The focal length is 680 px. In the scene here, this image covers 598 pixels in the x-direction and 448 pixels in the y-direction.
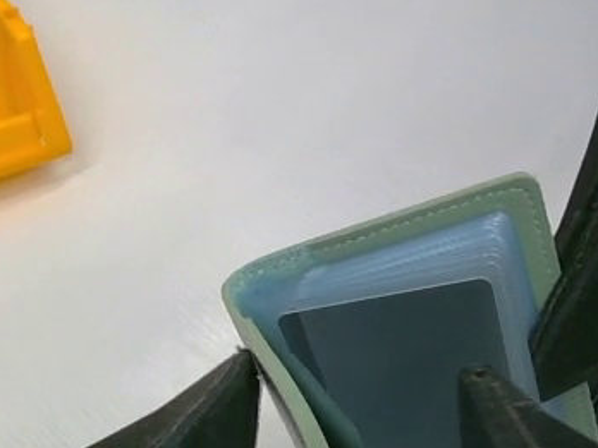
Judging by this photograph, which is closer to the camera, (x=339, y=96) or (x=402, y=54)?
(x=339, y=96)

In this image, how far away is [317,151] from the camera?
0.488 m

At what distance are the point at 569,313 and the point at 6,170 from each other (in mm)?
336

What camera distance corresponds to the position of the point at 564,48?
0.612 m

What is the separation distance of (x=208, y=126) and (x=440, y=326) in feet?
1.128

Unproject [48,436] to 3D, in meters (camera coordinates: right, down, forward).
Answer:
(-0.129, 0.111, 0.358)

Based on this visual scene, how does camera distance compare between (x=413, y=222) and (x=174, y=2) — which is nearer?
(x=413, y=222)

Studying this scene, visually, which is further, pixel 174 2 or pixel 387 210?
pixel 174 2

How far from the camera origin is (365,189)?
18.94 inches

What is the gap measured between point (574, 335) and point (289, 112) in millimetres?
360

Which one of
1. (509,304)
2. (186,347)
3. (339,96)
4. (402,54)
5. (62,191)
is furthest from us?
(402,54)

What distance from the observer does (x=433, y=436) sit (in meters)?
0.175

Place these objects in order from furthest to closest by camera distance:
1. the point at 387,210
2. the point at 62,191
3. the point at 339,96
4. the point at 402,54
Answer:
the point at 402,54
the point at 339,96
the point at 387,210
the point at 62,191

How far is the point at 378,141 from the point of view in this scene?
506 millimetres

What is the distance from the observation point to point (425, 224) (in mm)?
164

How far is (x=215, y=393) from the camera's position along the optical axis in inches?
4.61

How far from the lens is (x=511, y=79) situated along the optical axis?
1.885 ft

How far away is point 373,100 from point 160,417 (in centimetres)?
44.4

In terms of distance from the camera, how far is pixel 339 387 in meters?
0.171

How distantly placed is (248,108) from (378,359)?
1.150 feet

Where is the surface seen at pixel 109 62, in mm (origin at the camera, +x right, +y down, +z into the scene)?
(-126, -108, 488)

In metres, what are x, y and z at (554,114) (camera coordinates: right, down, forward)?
(0.219, -0.095, 0.566)

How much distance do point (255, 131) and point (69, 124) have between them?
0.389 feet
